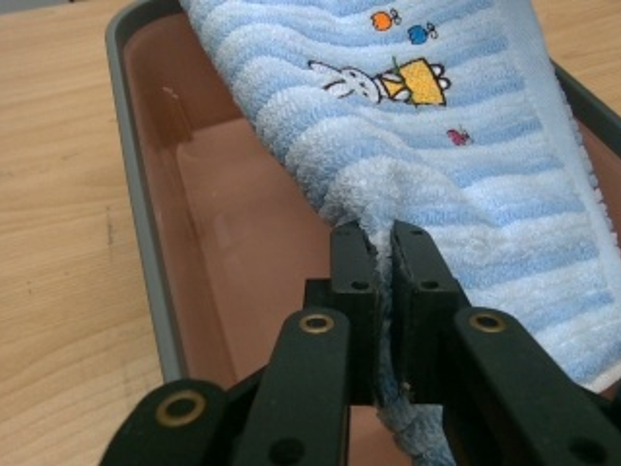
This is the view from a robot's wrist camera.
Of pixel (305, 121) and pixel (53, 331), the lower depth value goes to pixel (305, 121).
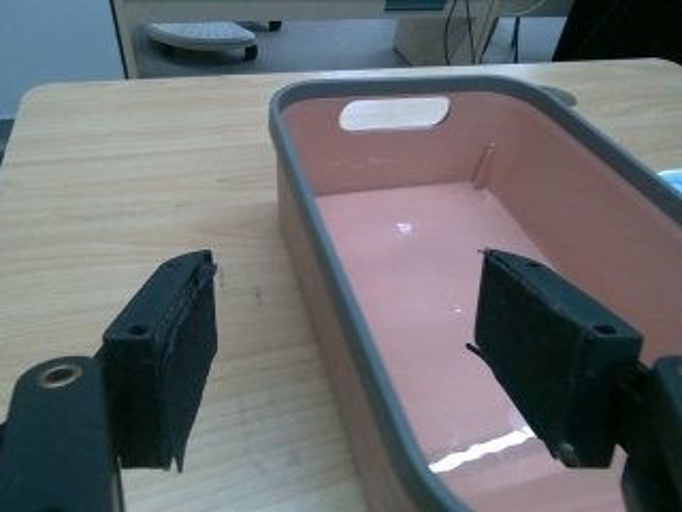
Of pixel (548, 99) and pixel (499, 446), the lower depth value goes to pixel (499, 446).
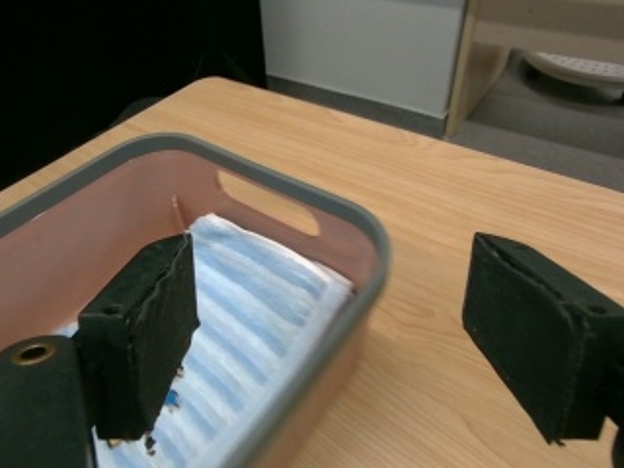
Of pixel (486, 39) and pixel (504, 94), the lower depth value goes to pixel (486, 39).
